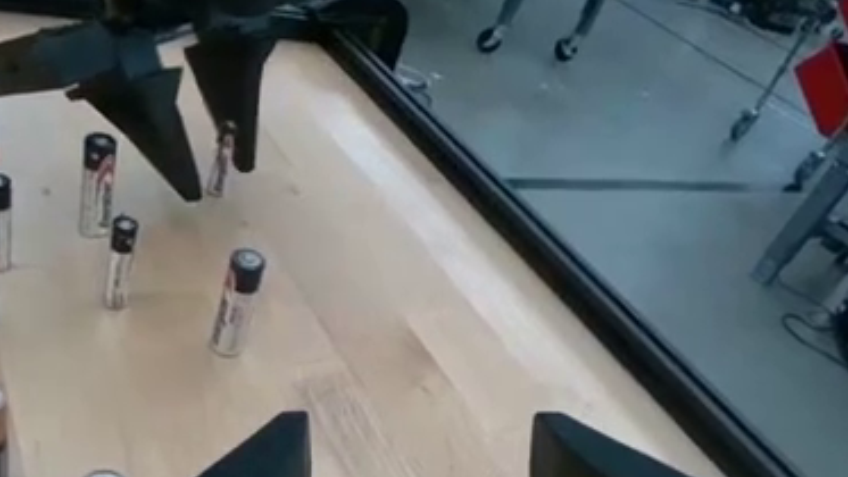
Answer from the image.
(1) Forward distance along the approach axis, fingertips to the silvery battery seen at (248, 262) in mm?
Solution: Around 168 millimeters
(2) Estimate how far the silvery battery seen at (248, 262) sits to the left or right of the gripper tips. In mm, please.
Solution: Left 50 millimeters
